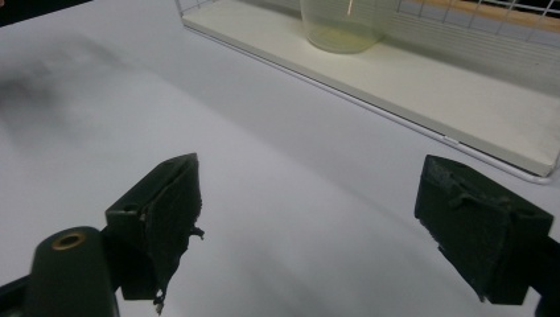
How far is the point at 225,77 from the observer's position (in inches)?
11.22

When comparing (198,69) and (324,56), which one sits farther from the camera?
(198,69)

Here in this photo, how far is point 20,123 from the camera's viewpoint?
0.254m

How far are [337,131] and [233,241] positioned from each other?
114mm

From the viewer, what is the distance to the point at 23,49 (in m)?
0.355

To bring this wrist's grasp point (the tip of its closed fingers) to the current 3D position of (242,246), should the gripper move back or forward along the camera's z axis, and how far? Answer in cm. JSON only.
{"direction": "forward", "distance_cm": 5.2}

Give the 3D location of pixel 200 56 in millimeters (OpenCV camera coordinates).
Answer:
(-88, -113, 316)

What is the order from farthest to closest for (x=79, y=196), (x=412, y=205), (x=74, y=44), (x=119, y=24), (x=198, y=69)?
(x=119, y=24), (x=74, y=44), (x=198, y=69), (x=79, y=196), (x=412, y=205)

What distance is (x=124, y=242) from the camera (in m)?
0.062

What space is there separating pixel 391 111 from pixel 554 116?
0.106 m

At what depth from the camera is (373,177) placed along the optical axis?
7.52 inches

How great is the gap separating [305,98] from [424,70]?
0.343 feet

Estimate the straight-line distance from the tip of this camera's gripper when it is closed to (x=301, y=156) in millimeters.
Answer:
96

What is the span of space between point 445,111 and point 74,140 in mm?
292

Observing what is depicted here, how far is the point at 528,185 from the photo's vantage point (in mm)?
178

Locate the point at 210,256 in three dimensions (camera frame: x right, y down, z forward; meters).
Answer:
(-0.039, 0.056, 0.161)

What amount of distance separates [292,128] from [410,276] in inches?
5.13

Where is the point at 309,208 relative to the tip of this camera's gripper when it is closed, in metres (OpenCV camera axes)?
(0.010, 0.024, 0.066)

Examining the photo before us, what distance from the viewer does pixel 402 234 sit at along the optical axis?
163mm

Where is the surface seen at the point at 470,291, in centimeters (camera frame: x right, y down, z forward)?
(9.4, 6.6, 14.1)

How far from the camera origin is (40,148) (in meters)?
0.231

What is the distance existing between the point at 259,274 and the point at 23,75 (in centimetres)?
34.7

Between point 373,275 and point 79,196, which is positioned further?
point 79,196

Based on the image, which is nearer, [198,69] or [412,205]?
[412,205]

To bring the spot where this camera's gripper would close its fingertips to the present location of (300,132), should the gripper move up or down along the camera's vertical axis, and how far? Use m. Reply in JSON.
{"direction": "up", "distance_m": 0.026}

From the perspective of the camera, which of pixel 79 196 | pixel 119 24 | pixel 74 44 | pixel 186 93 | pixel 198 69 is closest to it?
pixel 79 196

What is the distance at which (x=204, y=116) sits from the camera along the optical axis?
24.6 cm
